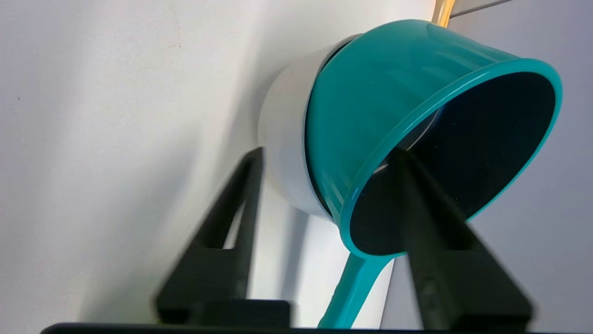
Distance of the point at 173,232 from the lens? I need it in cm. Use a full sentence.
The z-distance from the camera to the point at 173,232 is 18.8 centimetres.
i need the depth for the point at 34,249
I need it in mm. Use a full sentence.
From where the picture was taken, the point at 34,249 is about 142 millimetres away.
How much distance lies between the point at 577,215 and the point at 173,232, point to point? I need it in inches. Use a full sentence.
As the crow flies, the point at 577,215 to the point at 173,232 is 14.2 inches.
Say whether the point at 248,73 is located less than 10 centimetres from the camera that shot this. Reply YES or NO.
NO
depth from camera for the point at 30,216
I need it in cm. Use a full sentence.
In camera coordinates, the point at 30,216 has a depth of 14.0 centimetres.
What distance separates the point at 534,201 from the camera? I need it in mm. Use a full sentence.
The estimated depth of the point at 534,201 from the camera is 314 millimetres.
